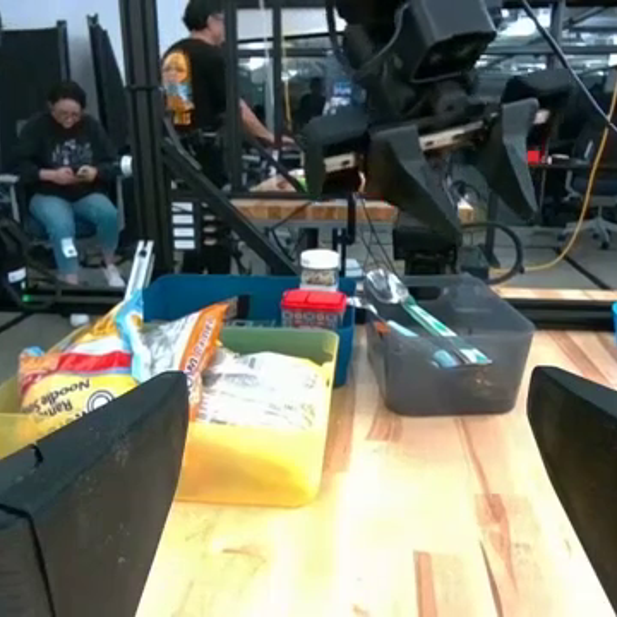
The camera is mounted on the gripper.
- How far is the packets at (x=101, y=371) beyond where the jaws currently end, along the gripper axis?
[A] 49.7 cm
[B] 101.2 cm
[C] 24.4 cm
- C
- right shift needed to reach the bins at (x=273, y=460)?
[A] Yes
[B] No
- B
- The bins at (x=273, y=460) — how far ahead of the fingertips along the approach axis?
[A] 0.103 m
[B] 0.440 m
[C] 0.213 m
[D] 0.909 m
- C
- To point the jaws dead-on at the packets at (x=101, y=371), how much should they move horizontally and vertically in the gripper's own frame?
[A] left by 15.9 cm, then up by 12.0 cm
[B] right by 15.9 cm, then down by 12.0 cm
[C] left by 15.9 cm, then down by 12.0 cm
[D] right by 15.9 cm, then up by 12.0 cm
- C
